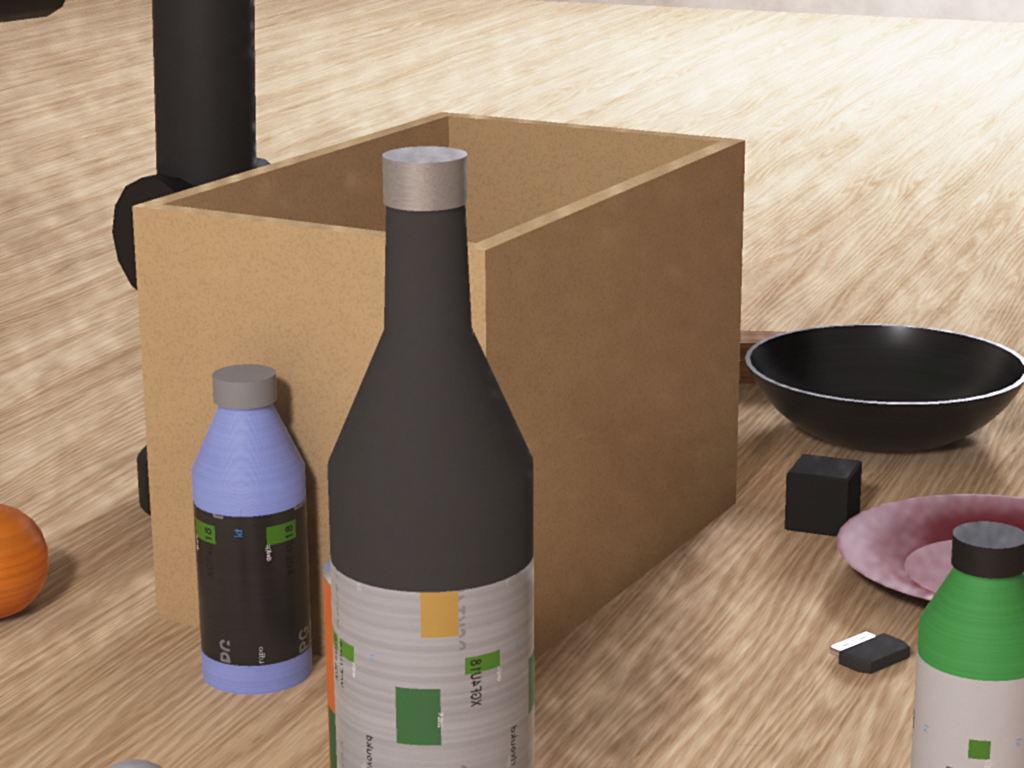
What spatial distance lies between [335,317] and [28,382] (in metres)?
0.573

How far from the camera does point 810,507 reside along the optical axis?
47.95 inches

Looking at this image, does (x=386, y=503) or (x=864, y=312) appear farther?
(x=864, y=312)

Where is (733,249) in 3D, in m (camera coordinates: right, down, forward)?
(0.126, -0.077, 1.214)

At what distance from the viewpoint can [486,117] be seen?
128.0 cm

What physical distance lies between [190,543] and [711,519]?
0.320m

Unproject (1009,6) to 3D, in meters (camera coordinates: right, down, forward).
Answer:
(0.769, -0.584, 3.288)

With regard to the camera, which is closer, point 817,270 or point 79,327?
point 79,327

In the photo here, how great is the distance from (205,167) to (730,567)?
1.205ft

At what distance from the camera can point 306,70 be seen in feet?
9.445

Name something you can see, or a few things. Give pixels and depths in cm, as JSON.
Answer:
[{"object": "bottle", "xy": [431, 512], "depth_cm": 75.0}, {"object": "block", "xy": [822, 494], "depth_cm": 121.3}]

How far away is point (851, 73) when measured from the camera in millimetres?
2826

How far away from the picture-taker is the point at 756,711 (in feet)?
3.293

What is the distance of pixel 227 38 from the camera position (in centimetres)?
116.9

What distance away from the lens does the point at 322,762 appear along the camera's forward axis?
95.7 centimetres

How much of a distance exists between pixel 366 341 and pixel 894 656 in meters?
0.304

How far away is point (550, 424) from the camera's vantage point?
40.89 inches

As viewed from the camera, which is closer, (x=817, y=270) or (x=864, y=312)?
(x=864, y=312)
